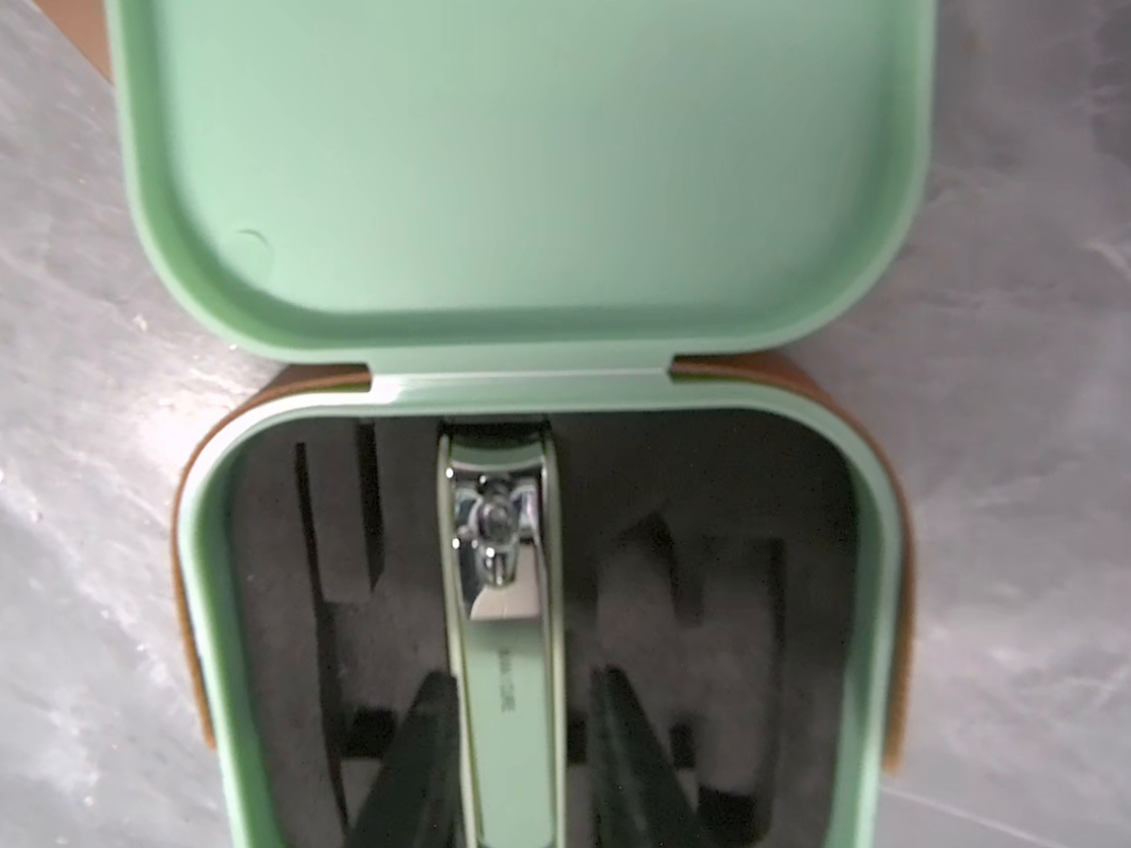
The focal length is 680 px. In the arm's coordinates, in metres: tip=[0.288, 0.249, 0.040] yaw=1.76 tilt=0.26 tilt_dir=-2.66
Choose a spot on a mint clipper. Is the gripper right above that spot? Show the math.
Mint clipper: pixel (500, 572)
Where the gripper would land: (499, 639)
Offset right in the picture ≈ 0.000 m
Offset up in the picture ≈ 0.011 m
Picture right, in the arm's axes = (cos(yaw), sin(yaw)) = (cos(1.76), sin(1.76)) = (-0.188, 0.982)
Picture up, in the arm's axes = (-sin(yaw), cos(yaw)) = (-0.982, -0.188)
Move = offset right * picture right + offset up * picture up = 0.000 * (-0.188, 0.982) + 0.011 * (-0.982, -0.188) = (-0.011, -0.002) m
New position = tip + move = (0.288, 0.249) + (-0.011, -0.002) = (0.277, 0.247) m
Distance to move = sqrt((-0.011)^2 + (-0.002)^2) = 0.011 m
Lined up (within 0.02 m)? 0.011 < 0.02, so yes
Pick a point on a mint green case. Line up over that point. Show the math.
Mint green case: pixel (513, 46)
Where the gripper would land: (499, 639)
Offset right in the picture ≈ 0.001 m
Offset up in the picture ≈ 0.084 m
Picture right, in the arm's axes = (cos(yaw), sin(yaw)) = (cos(1.76), sin(1.76)) = (-0.188, 0.982)
Picture up, in the arm's axes = (-sin(yaw), cos(yaw)) = (-0.982, -0.188)
Move = offset right * picture right + offset up * picture up = 0.001 * (-0.188, 0.982) + 0.084 * (-0.982, -0.188) = (-0.083, -0.015) m
New position = tip + move = (0.288, 0.249) + (-0.083, -0.015) = (0.205, 0.234) m
Distance to move = sqrt((-0.083)^2 + (-0.015)^2) = 0.084 m
Lined up before moving (within 0.02 m)? 0.084 >= 0.02, so no
